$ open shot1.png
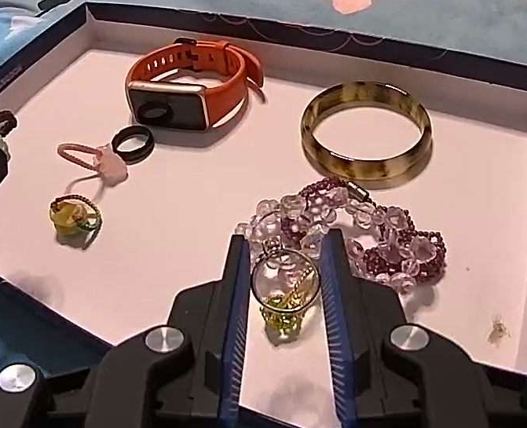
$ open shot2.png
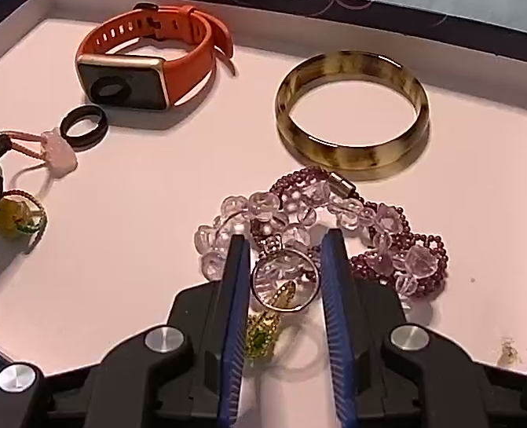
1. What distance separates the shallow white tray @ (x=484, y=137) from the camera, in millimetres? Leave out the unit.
178
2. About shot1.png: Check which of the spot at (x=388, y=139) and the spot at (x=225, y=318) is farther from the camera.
spot at (x=388, y=139)
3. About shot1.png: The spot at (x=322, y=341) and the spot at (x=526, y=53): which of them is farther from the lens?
spot at (x=526, y=53)
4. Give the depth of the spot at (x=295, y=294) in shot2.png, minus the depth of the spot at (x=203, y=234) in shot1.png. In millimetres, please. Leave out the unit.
-51
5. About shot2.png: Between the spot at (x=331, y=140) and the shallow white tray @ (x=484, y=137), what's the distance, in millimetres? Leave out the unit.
63
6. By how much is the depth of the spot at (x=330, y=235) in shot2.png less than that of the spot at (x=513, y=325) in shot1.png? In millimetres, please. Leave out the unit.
34
